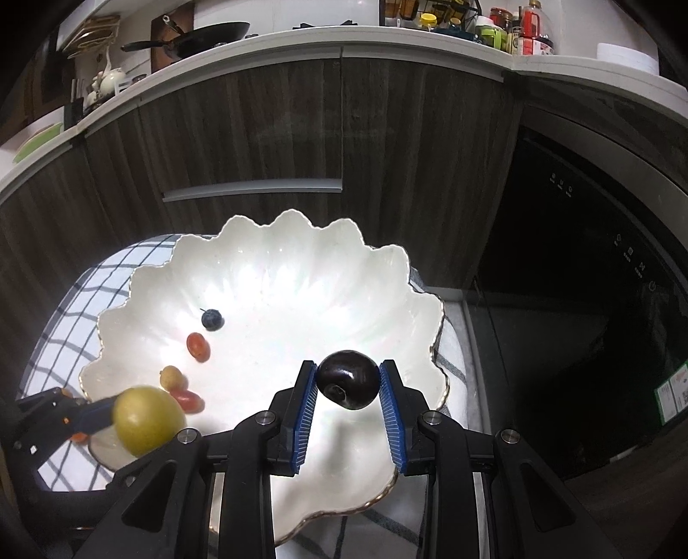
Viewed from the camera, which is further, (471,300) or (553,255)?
(471,300)

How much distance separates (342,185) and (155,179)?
601mm

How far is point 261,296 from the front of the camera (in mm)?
264

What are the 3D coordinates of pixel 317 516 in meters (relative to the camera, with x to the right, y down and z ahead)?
(-0.014, 0.102, 0.091)

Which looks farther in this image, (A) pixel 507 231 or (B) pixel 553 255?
(A) pixel 507 231

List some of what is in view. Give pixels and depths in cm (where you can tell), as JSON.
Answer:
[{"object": "blueberry", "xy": [212, 319], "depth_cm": 22.9}, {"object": "grey handle", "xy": [254, 189], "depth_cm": 64.0}, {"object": "blurred yellow-green round fruit", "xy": [148, 419], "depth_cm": 10.7}, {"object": "dark appliance", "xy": [581, 258]}, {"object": "white scalloped bowl", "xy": [275, 275], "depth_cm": 26.8}, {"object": "dark purple plum", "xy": [347, 383], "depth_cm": 10.7}]

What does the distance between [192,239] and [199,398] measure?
0.542 feet

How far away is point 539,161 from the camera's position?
0.358m

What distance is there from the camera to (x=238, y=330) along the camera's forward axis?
237mm

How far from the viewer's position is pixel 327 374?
111mm

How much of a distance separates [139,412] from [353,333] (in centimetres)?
17.3

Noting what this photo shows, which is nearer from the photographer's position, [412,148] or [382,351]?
[382,351]

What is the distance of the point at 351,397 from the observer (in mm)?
108

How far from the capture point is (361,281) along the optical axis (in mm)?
230

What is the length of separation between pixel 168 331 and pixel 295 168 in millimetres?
522

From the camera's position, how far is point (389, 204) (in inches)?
25.53

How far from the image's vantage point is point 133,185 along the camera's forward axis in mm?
620

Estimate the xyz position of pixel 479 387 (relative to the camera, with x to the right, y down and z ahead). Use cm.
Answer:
(36.3, 25.0, 63.5)
